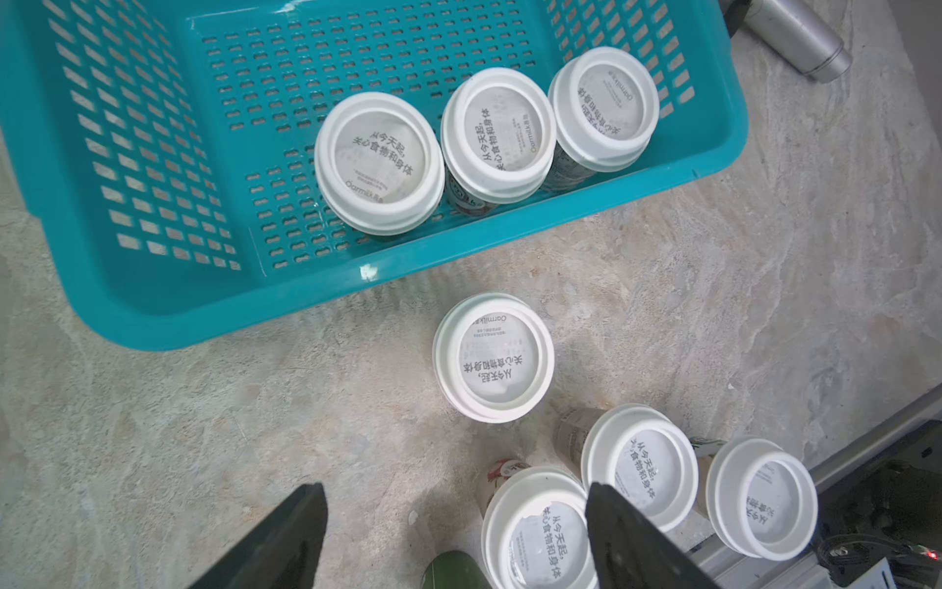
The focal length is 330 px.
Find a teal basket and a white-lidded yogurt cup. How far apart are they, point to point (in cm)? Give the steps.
Teal basket: pixel (165, 105), depth ~ 19.6 cm
White-lidded yogurt cup: pixel (378, 152), depth ~ 18.4 cm
Difference in the image plane ~ 13.3 cm
Depth difference = 19.6 - 18.4 = 1.2 cm
Straight-line distance = sqrt(difference in the image plane**2 + depth difference**2) = sqrt(13.3**2 + 1.2**2) = 13.4 cm
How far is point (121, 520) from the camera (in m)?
0.207
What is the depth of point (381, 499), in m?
0.235
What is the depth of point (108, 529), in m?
0.206
